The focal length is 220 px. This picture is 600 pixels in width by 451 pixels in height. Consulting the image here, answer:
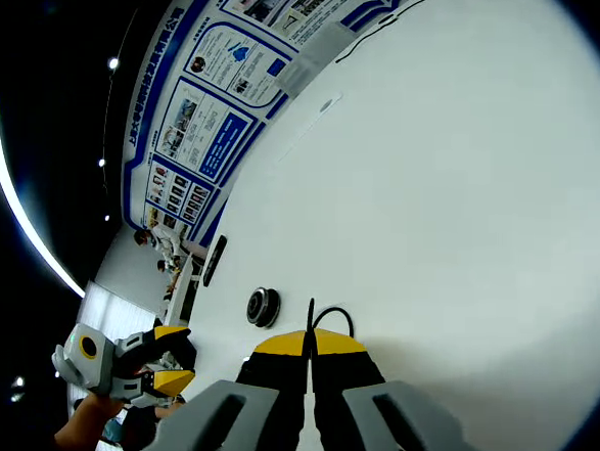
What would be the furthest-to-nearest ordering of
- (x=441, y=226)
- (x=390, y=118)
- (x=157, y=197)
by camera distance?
(x=157, y=197)
(x=390, y=118)
(x=441, y=226)

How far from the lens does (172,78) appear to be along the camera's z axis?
163.4 centimetres

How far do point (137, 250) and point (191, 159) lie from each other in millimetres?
2534

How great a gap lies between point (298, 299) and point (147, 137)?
10.158 feet

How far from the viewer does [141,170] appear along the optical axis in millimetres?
2569

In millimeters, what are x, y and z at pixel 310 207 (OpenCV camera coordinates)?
(12, -22, 259)

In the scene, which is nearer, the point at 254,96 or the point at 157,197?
the point at 254,96

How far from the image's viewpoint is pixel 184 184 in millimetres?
2802

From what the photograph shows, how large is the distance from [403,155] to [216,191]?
3.077 metres

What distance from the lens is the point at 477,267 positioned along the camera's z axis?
0.078m

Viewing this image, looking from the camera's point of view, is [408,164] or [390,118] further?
[390,118]

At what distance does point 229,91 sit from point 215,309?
2.191 metres

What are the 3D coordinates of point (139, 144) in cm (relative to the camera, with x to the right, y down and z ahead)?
(-224.3, -112.3, 224.3)

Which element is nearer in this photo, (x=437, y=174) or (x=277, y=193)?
(x=437, y=174)

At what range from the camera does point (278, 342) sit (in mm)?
87

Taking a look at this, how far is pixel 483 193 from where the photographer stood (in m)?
0.088

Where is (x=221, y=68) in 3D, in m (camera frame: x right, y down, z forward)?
(-0.803, -1.566, 1.632)

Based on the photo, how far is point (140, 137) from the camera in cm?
215.9

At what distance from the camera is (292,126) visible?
0.602 m

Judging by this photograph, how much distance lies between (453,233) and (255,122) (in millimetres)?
2415

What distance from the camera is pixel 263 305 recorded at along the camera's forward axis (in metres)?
0.204

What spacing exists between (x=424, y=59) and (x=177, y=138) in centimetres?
280.1

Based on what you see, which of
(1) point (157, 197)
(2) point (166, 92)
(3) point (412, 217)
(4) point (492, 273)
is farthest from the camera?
(1) point (157, 197)
